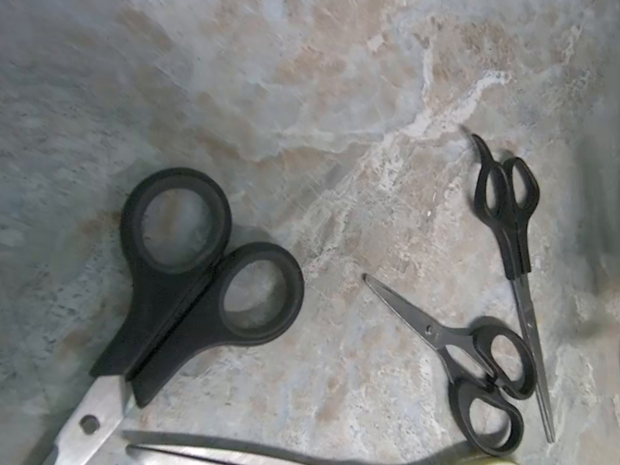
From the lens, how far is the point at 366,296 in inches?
7.16

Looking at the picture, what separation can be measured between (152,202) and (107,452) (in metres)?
0.07

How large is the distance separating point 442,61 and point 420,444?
17.6 cm

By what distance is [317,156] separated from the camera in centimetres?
18.1

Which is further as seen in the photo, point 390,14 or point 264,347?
point 390,14

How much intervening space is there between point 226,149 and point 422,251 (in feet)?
0.32

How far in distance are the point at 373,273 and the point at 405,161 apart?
5.3cm

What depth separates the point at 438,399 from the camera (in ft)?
0.63

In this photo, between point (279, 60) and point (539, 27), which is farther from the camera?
point (539, 27)

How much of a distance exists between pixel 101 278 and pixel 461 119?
176mm

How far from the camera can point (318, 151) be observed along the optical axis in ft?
0.59

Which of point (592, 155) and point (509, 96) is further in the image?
point (592, 155)

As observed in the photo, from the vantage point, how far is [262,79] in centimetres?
17.5

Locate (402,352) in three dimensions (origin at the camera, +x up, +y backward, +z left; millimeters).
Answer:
(-51, -186, -42)

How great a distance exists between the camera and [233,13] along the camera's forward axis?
0.17 metres

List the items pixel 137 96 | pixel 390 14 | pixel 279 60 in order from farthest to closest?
1. pixel 390 14
2. pixel 279 60
3. pixel 137 96

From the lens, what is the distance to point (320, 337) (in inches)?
6.69

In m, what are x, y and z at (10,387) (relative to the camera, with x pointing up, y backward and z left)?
(-0.040, -0.128, 0.080)

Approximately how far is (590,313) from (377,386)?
173 millimetres

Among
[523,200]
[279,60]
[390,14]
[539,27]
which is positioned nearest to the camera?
[279,60]

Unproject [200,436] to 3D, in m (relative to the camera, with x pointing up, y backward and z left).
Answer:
(-0.064, -0.146, 0.036)

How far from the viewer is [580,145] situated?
0.891 ft

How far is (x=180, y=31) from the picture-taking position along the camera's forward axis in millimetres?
164
